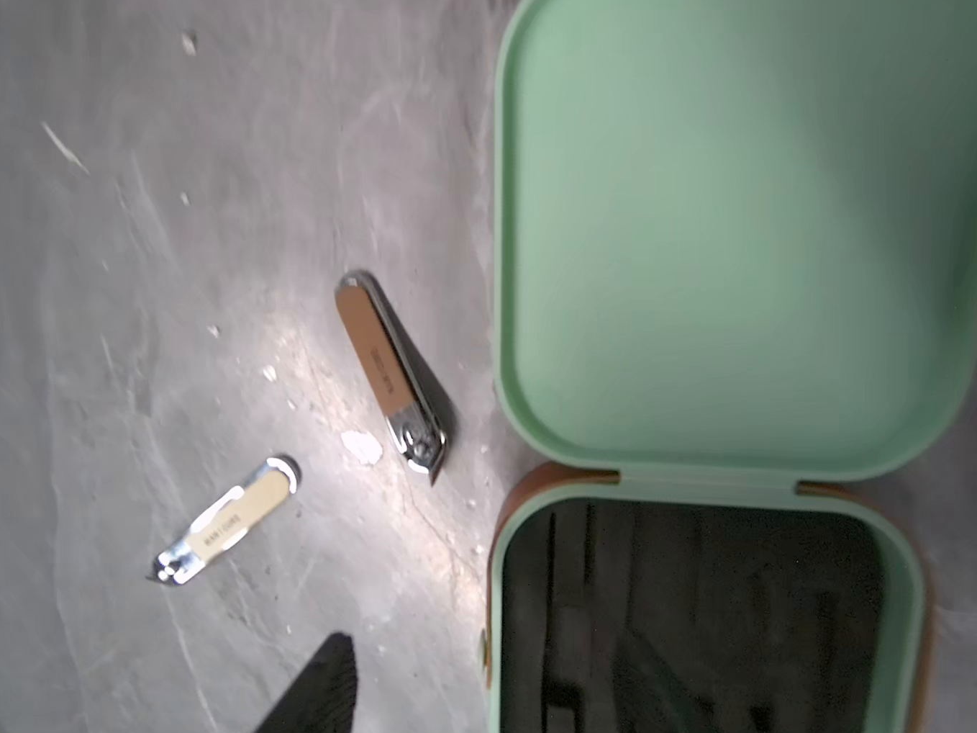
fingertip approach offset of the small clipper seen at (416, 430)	5.8 cm
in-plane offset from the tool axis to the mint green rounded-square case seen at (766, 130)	7.6 cm to the right / 8.8 cm up
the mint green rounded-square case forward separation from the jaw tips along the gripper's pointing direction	7.4 cm
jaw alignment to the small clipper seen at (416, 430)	1.3 cm to the left / 1.5 cm up
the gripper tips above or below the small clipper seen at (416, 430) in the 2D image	below
